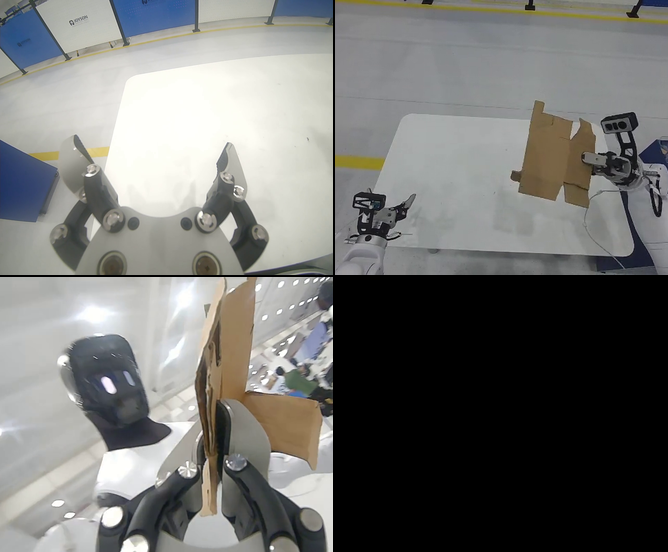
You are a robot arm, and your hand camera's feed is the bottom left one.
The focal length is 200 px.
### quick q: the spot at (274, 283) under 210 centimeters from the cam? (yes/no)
No.

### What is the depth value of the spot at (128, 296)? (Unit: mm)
About 4157 millimeters.

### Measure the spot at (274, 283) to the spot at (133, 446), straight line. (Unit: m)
About 6.683 meters.

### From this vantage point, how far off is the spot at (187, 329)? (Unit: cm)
About 516.7 centimeters.

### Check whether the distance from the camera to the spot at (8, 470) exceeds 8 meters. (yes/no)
No.

